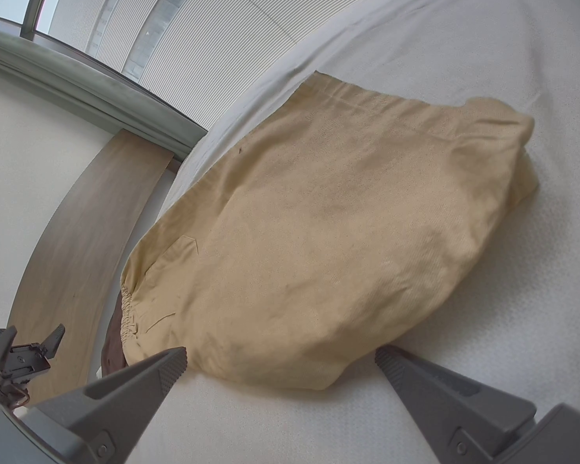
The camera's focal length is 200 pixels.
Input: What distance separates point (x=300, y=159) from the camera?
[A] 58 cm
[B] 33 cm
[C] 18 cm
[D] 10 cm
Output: C
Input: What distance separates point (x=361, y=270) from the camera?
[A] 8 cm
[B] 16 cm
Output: A
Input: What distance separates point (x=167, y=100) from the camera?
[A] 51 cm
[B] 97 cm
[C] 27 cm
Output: B
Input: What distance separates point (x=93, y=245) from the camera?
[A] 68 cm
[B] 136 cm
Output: A
